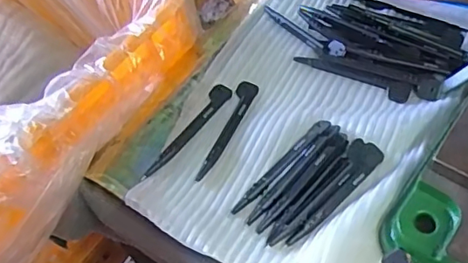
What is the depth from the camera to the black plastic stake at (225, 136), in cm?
41.7
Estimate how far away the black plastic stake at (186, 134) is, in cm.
41.6
